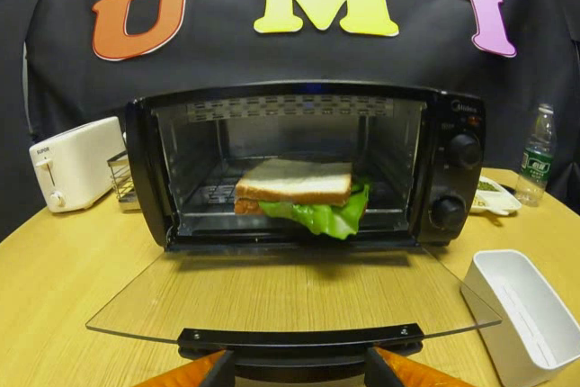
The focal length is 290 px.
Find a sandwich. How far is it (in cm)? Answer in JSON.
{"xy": [308, 193], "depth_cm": 25.2}
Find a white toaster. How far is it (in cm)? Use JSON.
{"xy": [68, 157], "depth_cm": 34.1}
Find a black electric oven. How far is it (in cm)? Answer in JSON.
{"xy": [400, 130], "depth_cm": 26.1}
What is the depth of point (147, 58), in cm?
47.0
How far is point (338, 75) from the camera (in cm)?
52.9
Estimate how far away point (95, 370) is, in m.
0.175
